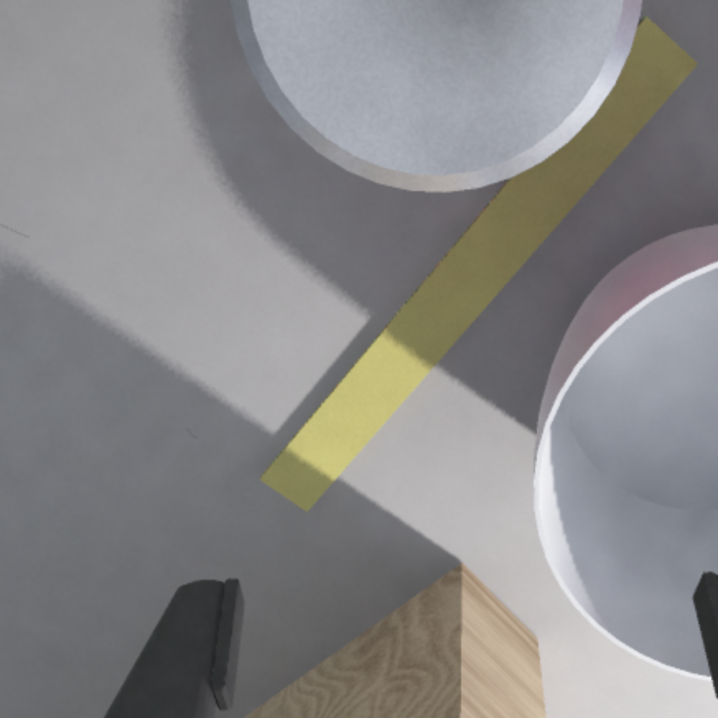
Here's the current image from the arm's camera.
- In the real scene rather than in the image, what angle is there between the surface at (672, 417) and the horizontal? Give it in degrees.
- 0°
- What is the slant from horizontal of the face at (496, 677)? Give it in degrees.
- 90°
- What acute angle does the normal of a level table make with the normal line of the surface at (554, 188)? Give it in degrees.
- 0°
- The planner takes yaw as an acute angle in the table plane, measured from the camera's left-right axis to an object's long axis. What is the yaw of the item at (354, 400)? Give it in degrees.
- 53°
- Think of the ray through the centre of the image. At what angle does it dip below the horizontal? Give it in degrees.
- 67°
